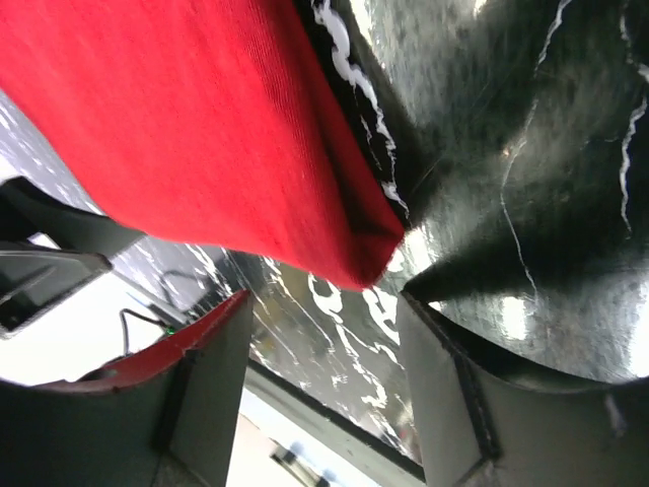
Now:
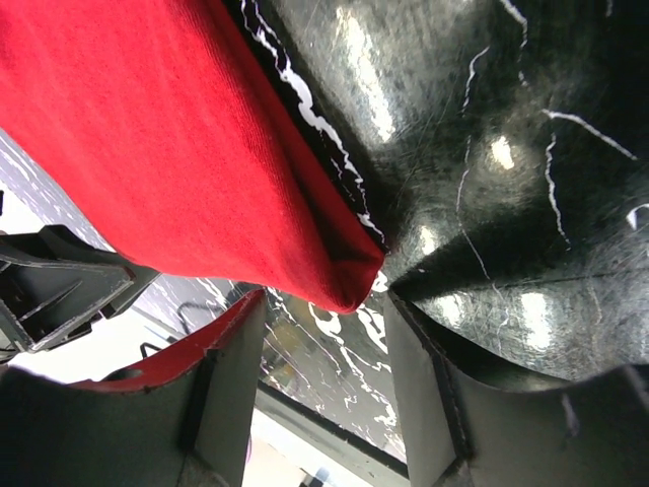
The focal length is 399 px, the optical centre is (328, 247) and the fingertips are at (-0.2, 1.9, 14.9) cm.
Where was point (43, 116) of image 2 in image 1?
[29, 54]
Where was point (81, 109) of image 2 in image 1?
[74, 46]
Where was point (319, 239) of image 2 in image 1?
[339, 209]
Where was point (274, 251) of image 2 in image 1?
[284, 219]
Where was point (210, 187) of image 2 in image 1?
[218, 143]
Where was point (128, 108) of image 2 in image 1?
[129, 46]
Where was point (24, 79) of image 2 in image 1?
[9, 9]
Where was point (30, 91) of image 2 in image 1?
[16, 23]
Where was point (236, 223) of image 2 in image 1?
[243, 186]
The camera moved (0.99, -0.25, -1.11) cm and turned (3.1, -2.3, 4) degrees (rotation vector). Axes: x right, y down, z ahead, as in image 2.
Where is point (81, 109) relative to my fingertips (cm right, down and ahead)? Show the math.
Same point in image 1: (74, 46)
Lens distortion: small
Corrected for the turn = (74, 46) rotated by (-3.1, 2.3, -4) degrees = (90, 93)
Parallax in y = 93 - 109 = -16 px
Pixels from centre = 93 - 247 = -154 px
Depth = (focal length * move down - pixels from centre * move ahead) / parallax = (399 * (-0.25) - (-154) * (-1.11)) / (-16) = (-99.75 - 170.94) / (-16) = -270.69 / (-16) = 16.9 cm
Right of the camera ≈ -10.6 cm
Down from the camera ≈ -6.0 cm
Offset = (right, down, depth) - fingertips = (-10.6, -6.0, 16.9) - (-0.2, 1.9, 14.9) = (-10.4, -7.9, 2.0) cm
Would closing now pinch that exact spot? no
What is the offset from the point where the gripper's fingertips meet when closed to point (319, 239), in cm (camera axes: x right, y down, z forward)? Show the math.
Same point in image 1: (339, 209)
Lens distortion: small
Corrected for the turn = (339, 209) rotated by (-3.1, 2.3, -4) degrees = (353, 229)
Parallax in x = 353 - 319 = 34 px
Pixels from centre = 353 - 328 = 25 px
Depth = (focal length * move right - pixels from centre * move ahead) / parallax = (399 * 0.99 - 25 * (-1.11)) / 34 = (395.01 - (-27.75)) / 34 = 422.76 / 34 = 12.4 cm
Right of the camera = (x - centre x) * depth / focal length = (319 - 328) * 12.4 / 399 = -0.3 cm
Down from the camera = (y - centre y) * depth / focal length = (239 - 247) * 12.4 / 399 = -0.2 cm
Offset = (right, down, depth) - fingertips = (-0.3, -0.2, 12.4) - (-0.2, 1.9, 14.9) = (-0.1, -2.1, -2.5) cm
Would closing now pinch that exact spot? no
